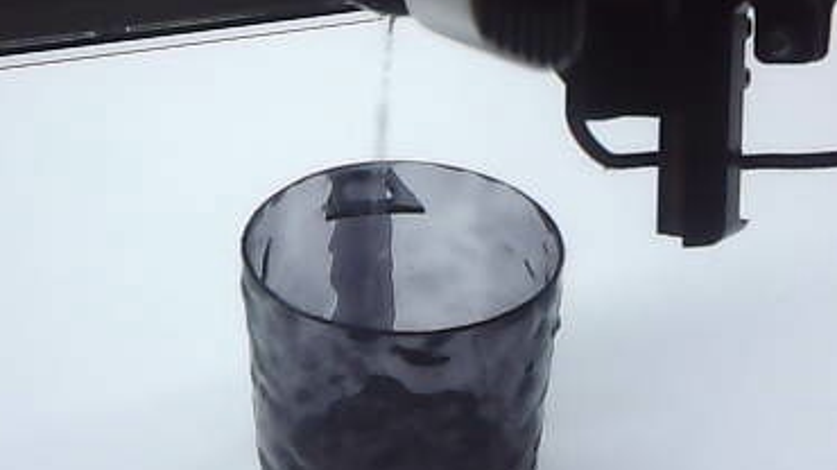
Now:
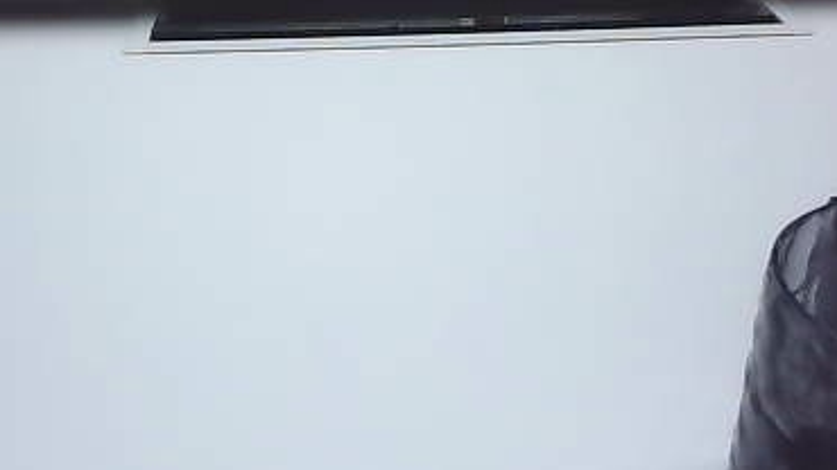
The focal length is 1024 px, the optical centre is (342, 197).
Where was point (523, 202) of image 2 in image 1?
[112, 211]
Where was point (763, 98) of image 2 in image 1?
[341, 80]
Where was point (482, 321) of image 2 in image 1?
[64, 338]
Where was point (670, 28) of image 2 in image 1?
[261, 22]
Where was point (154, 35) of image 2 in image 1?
out of view
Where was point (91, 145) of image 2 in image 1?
out of view
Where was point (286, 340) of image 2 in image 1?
out of view
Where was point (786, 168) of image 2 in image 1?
[357, 142]
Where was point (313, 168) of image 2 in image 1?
out of view
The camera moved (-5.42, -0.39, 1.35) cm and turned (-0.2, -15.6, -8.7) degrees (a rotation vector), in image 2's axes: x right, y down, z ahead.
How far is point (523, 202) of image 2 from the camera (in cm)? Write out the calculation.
In image 1: (112, 211)
Lens distortion: small
With the camera's turn undone = (112, 211) rotated by (0.2, 15.6, 8.7) degrees = (394, 194)
Shift in x = 394 - 523 = -129 px
Pixels from centre = 394 - 342 = 52 px
Depth = (focal length * move right - pixels from centre * move ahead) / shift = (1024 * (-5.42) - 52 * 1.35) / (-129) = (-5550.08 - 70.2) / (-129) = -5620.28 / (-129) = 43.6 cm
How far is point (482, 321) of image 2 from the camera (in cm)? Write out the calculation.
In image 1: (64, 338)
Lens distortion: small
With the camera's turn undone = (64, 338) rotated by (0.2, 15.6, 8.7) degrees = (331, 308)
Shift in x = 331 - 482 = -151 px
Pixels from centre = 331 - 342 = -11 px
Depth = (focal length * move right - pixels from centre * move ahead) / shift = (1024 * (-5.42) - (-11) * 1.35) / (-151) = (-5550.08 - (-14.85)) / (-151) = -5535.23 / (-151) = 36.7 cm
